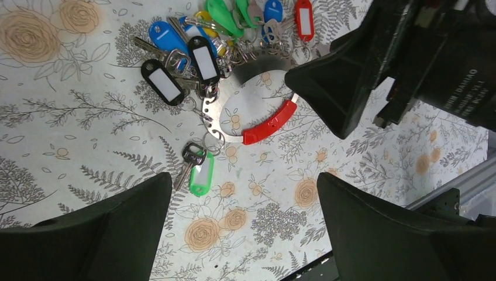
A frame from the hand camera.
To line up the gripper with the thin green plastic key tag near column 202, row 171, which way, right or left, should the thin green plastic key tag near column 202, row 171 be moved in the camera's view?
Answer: right
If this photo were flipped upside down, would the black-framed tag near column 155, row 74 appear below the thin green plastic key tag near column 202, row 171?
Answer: yes
